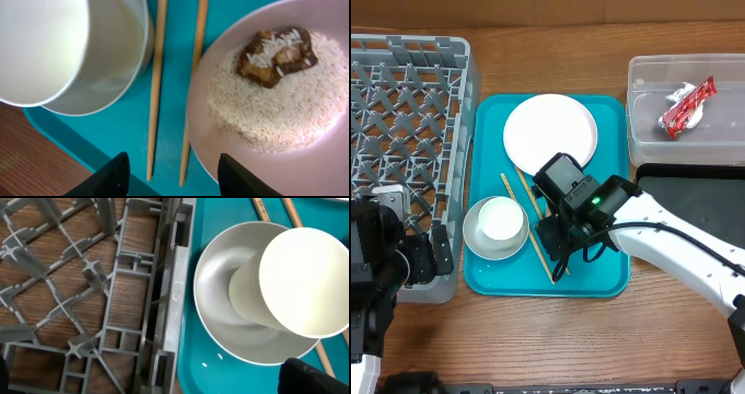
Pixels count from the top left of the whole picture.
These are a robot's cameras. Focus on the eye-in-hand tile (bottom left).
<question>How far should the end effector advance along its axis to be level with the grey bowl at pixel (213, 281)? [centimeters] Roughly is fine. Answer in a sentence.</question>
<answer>The approach depth from the fingertips to the grey bowl at pixel (213, 281) is about 17cm.</answer>
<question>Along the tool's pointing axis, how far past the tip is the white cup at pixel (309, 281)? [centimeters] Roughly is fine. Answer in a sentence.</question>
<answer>Counting only the direction the gripper points, the white cup at pixel (309, 281) is ahead of the jaw tips by 11cm.</answer>
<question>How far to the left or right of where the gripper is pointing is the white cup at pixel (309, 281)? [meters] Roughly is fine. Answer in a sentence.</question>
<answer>The horizontal offset in the image from the tool tip to the white cup at pixel (309, 281) is 0.12m right.</answer>
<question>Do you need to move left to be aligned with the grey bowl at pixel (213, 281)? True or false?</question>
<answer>False</answer>
